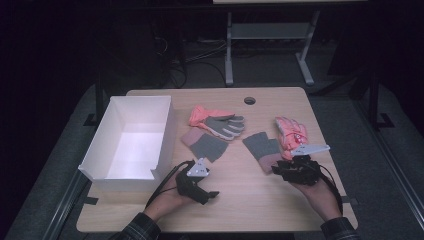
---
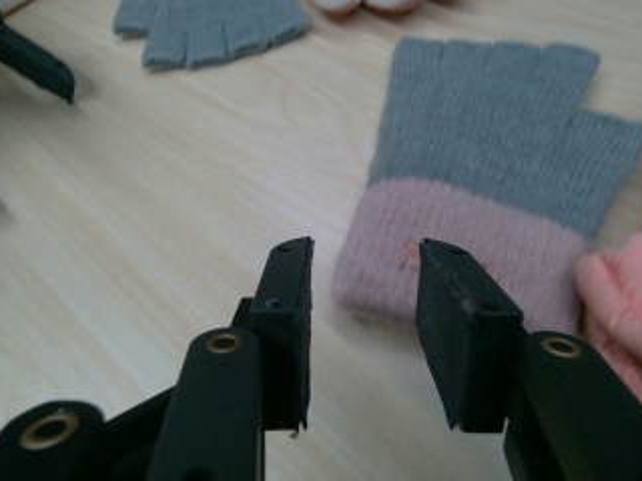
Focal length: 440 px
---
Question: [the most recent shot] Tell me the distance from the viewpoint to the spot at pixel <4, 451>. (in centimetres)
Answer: approx. 5.1 cm

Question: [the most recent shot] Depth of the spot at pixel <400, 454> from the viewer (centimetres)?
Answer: approx. 13.7 cm

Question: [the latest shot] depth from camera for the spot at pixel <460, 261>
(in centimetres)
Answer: approx. 8.9 cm

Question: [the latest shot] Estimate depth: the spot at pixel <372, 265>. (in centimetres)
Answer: approx. 15.1 cm

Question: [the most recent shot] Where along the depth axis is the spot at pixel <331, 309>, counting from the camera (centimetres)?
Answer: approx. 16.4 cm

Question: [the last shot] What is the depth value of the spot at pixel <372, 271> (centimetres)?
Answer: approx. 15.0 cm

